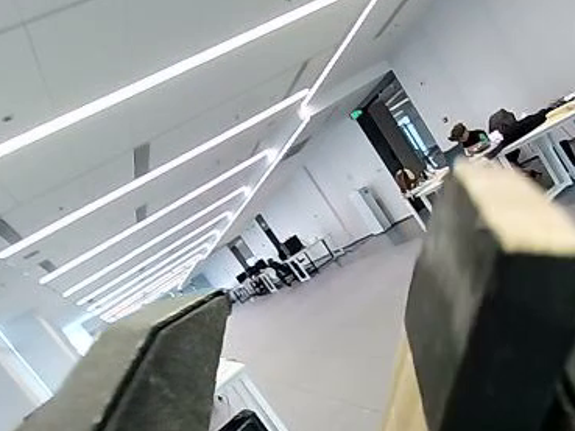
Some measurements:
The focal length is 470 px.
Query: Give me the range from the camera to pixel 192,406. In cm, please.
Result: About 8.3 cm from the camera.
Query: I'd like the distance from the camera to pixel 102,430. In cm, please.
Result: Maybe 6.6 cm.
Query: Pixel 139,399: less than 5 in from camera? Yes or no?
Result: Yes
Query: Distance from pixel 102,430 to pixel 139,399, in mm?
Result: Around 6 mm.
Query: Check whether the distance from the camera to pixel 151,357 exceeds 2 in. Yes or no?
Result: Yes
